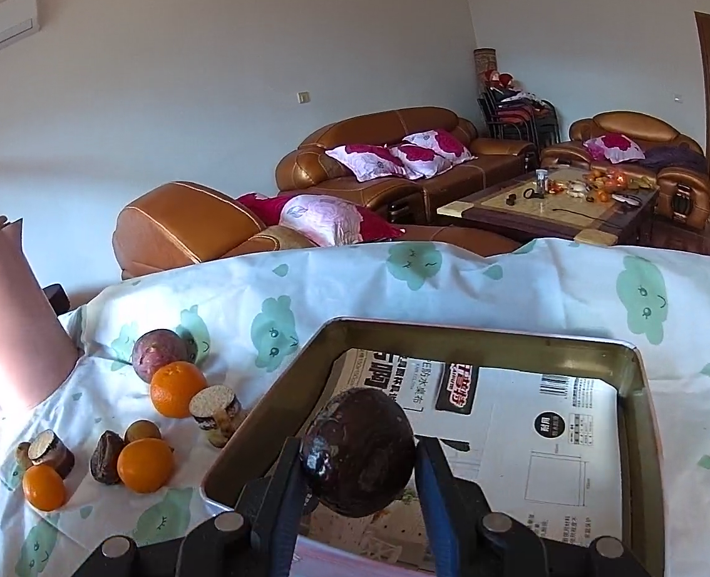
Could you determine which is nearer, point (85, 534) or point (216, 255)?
point (85, 534)

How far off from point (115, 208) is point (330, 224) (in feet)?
4.995

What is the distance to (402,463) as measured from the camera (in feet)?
0.332

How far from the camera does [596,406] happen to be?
0.194 metres

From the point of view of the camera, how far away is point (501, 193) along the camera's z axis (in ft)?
5.771

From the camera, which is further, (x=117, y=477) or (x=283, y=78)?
(x=283, y=78)

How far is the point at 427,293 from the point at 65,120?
2.447m

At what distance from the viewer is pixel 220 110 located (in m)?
2.289

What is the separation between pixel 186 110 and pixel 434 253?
96.61 inches

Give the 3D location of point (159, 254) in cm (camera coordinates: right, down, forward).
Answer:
(-71.2, -14.8, 128.5)

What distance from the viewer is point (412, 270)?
0.277m

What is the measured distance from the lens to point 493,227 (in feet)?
4.857

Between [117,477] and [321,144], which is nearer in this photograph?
[117,477]

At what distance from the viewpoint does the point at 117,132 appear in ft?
6.147

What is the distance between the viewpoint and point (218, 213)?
1226 mm

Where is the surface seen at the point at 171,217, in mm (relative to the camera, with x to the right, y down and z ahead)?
(-622, -260, 1198)

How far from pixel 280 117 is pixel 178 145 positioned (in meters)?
0.782
